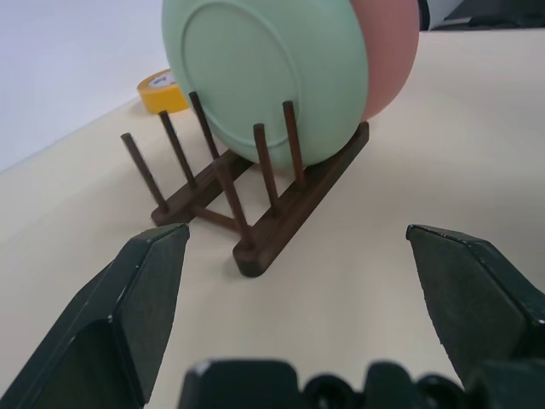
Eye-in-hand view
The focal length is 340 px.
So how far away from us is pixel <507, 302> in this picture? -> 2.5 in.
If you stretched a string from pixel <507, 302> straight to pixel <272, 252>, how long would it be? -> 7.1 in.
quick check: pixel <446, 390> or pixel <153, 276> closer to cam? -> Pixel <446, 390>.
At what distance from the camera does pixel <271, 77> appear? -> 9.1 in.
